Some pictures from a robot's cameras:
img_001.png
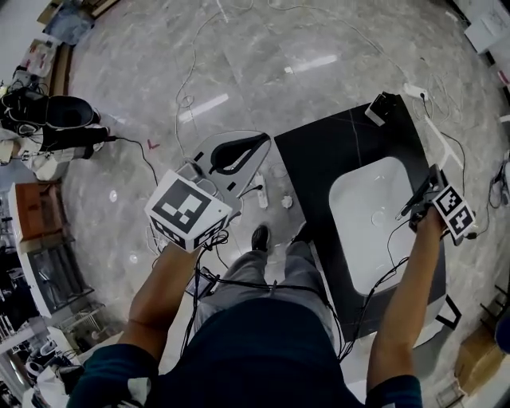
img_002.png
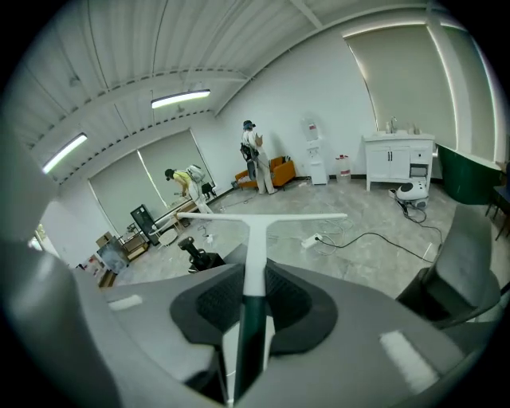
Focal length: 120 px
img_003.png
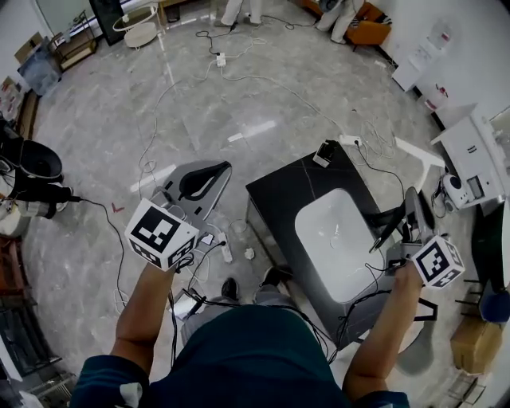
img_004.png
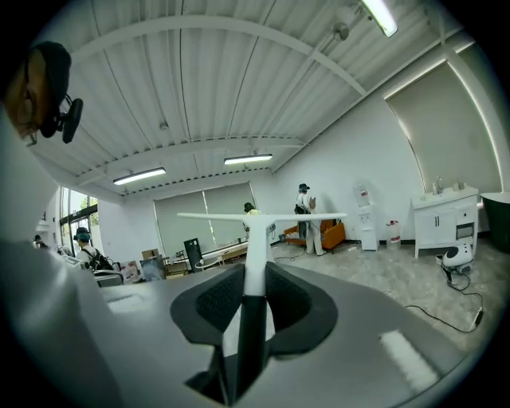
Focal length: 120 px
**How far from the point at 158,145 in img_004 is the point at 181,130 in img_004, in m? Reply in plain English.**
Somewhere around 0.62 meters.

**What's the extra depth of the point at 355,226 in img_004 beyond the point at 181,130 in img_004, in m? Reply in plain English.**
Approximately 0.65 meters.

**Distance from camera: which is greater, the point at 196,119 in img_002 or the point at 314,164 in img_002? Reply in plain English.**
The point at 196,119 in img_002 is further.

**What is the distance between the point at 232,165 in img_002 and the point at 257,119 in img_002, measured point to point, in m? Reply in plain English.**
Close to 2.06 meters.

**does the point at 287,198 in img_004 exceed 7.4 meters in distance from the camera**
No

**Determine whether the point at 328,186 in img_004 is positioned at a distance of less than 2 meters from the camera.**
No

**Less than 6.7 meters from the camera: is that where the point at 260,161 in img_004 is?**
Yes

